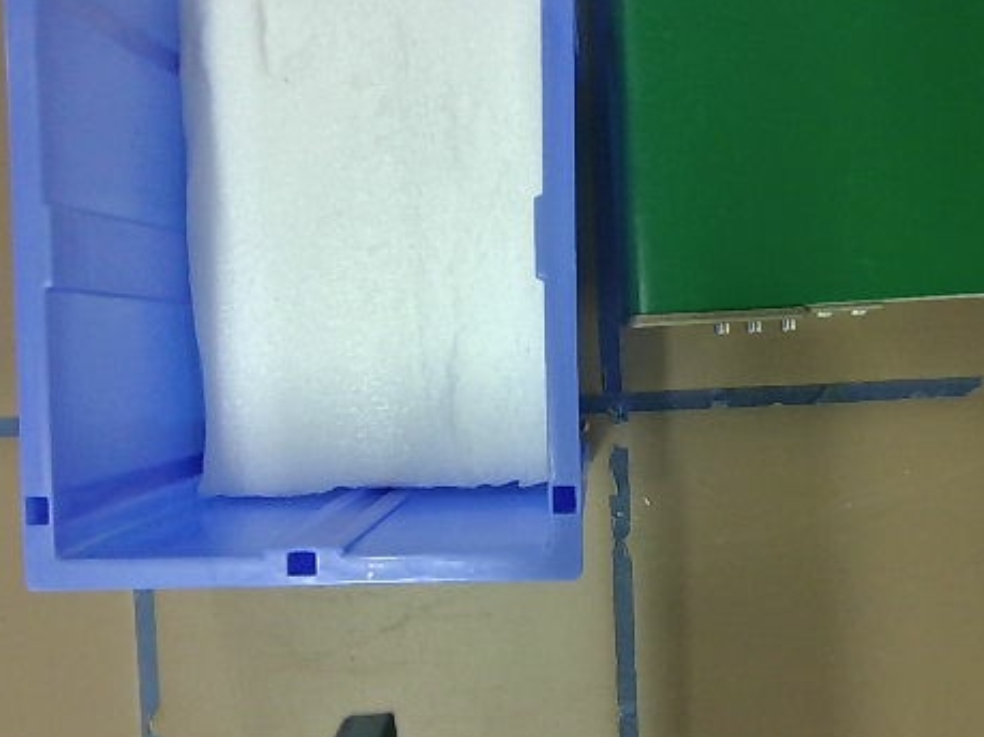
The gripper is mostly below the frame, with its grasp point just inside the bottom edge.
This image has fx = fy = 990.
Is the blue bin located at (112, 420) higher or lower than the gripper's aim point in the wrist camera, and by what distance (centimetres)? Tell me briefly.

Go 1.2 cm up.

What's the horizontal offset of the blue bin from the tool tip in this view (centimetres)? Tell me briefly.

21.7 cm to the left or so.

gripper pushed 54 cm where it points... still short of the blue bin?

No.

